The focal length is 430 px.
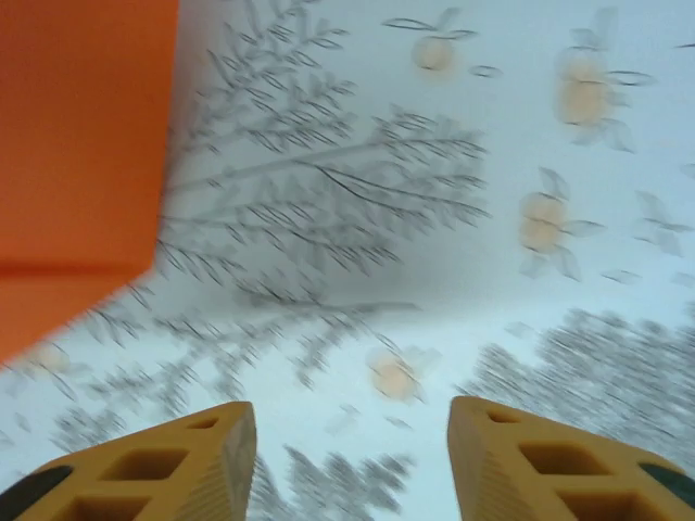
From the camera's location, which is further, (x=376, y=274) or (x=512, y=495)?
(x=376, y=274)

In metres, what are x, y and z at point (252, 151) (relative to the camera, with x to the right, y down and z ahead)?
(-0.025, -0.030, 0.116)

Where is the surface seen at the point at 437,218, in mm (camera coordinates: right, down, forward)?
(27, -12, 121)

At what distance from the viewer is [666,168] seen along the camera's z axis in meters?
0.118

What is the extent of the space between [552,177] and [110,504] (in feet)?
0.404

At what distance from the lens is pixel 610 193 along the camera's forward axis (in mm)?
120

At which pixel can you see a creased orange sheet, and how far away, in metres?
(76, 152), 0.094 metres

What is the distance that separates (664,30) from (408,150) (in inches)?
2.85

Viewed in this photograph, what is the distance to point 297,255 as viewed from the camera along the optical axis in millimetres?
123

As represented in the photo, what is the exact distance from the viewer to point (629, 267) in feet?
0.409

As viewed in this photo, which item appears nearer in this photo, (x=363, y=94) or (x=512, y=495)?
(x=512, y=495)

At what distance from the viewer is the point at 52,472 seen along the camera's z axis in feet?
0.208

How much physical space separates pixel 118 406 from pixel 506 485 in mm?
119

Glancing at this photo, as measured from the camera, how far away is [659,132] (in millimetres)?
116

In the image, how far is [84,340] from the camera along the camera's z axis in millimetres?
128

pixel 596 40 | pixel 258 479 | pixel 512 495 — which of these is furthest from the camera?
pixel 258 479

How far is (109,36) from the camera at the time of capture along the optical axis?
0.095 m

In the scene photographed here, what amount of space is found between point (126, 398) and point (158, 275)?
42mm
